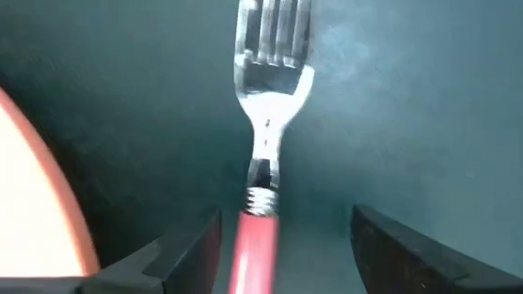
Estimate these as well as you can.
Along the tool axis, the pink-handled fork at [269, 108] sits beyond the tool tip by 0.025 m.
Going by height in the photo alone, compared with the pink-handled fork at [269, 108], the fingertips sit lower.
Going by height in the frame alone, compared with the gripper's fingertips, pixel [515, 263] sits lower.
